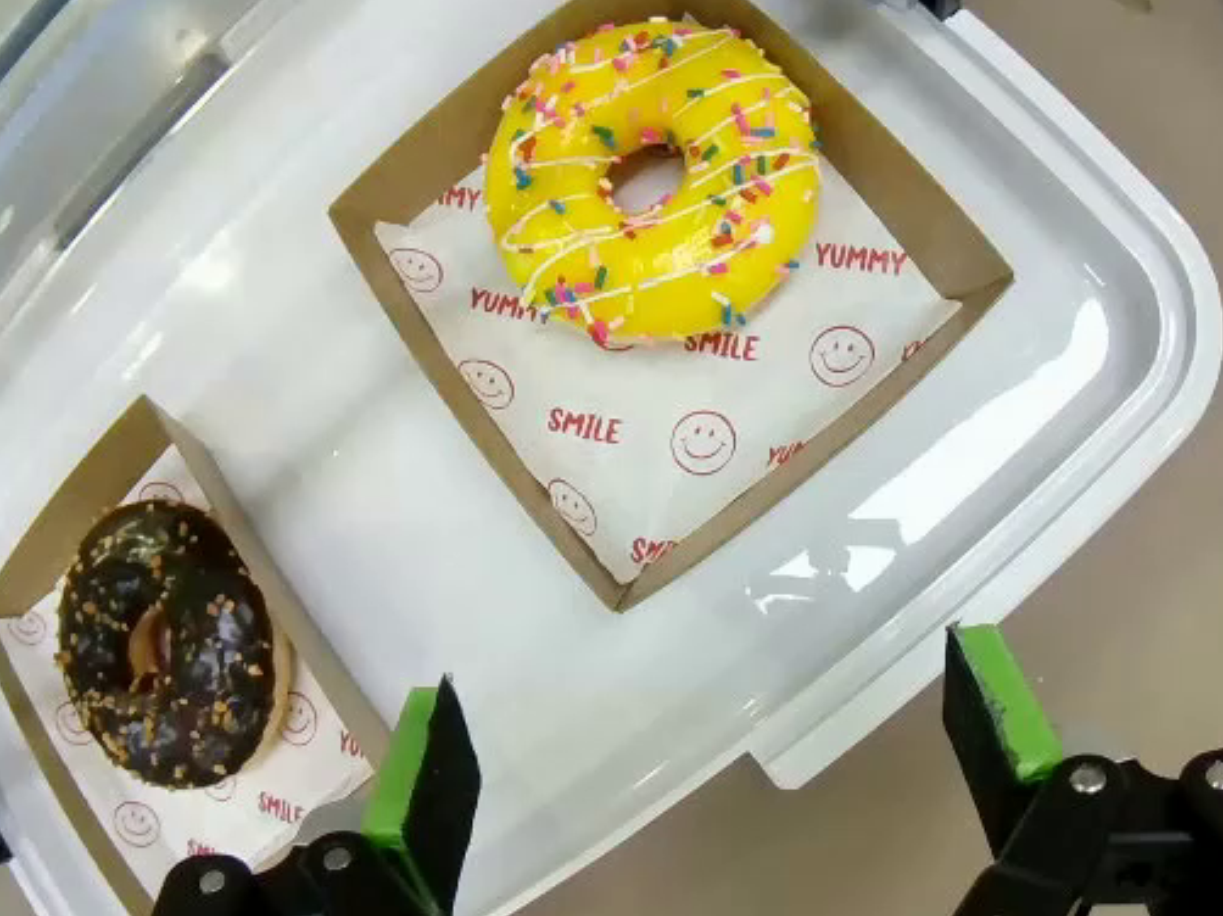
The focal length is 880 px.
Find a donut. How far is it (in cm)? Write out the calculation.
Location: (680, 269)
Endpoints: (489, 203), (817, 156)
Span in the image = √((817 − 489)² + (203 − 156)²) = 331 px
Real span ≈ 8.8 cm
Distance from the camera = focal length × real span ÷ span in the image = 880 × 8.8 ÷ 331 = 23.4 cm
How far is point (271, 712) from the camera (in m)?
0.23
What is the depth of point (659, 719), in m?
0.23
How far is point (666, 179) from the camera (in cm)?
25.2
